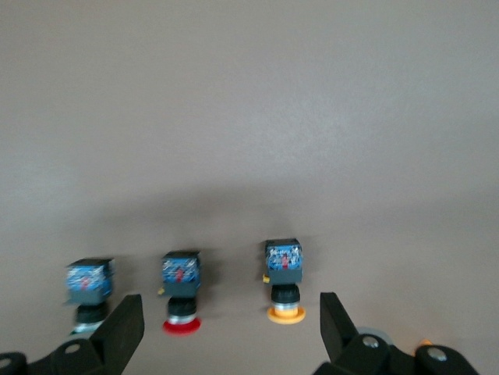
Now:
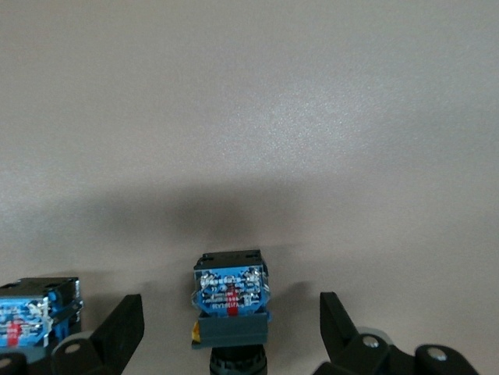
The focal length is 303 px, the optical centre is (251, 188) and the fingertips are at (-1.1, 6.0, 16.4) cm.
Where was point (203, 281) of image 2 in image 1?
[271, 252]
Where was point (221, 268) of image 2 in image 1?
[280, 246]
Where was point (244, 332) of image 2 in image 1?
[290, 277]
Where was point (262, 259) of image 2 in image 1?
[298, 242]
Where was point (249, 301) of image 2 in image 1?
[293, 262]
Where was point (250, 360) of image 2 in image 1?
[292, 291]
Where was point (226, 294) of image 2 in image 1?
[282, 259]
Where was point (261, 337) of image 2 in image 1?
[298, 279]
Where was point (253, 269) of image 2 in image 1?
[295, 247]
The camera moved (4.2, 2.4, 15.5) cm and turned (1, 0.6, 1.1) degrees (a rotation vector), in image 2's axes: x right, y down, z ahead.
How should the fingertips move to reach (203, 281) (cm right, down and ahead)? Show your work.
Match in image 1: (271, 252)
Lens distortion: small
Without the rotation = (271, 252) rotated by (-1, -0.6, -1.1) degrees = (269, 257)
Shift in x = 269 - 203 = 66 px
Pixels from centre = 269 - 251 = 18 px
Depth = (focal length · move right - pixels from centre · move ahead) / shift = (303 · 4.2 - 18 · 15.5) / 66 = (1272.6 - 279) / 66 = 993.6 / 66 = 15.1 cm
Right of the camera = (x - centre x) · depth / focal length = (203 - 251) · 15.1 / 303 = -2.4 cm
Down from the camera = (y - centre y) · depth / focal length = (281 - 188) · 15.1 / 303 = 4.6 cm
From the fingertips = (right, down, depth) - fingertips = (-2.4, 4.6, 15.1) - (-1.1, 6.0, 16.4) = (-1.3, -1.4, -1.3) cm
Between the fingers? maybe
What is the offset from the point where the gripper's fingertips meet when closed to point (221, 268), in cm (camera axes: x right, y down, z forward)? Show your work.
Match in image 1: (280, 246)
Lens distortion: small
Without the rotation = (280, 246) rotated by (-1, -0.6, -1.1) degrees = (278, 251)
Shift in x = 278 - 221 = 57 px
Pixels from centre = 278 - 251 = 27 px
Depth = (focal length · move right - pixels from centre · move ahead) / shift = (303 · 4.2 - 27 · 15.5) / 57 = (1272.6 - 418.5) / 57 = 854.1 / 57 = 15.0 cm
Right of the camera = (x - centre x) · depth / focal length = (221 - 251) · 15.0 / 303 = -1.5 cm
Down from the camera = (y - centre y) · depth / focal length = (268 - 188) · 15.0 / 303 = 4.0 cm
From the fingertips = (right, down, depth) - fingertips = (-1.5, 4.0, 15.0) - (-1.1, 6.0, 16.4) = (-0.4, -2.0, -1.4) cm
Between the fingers? no
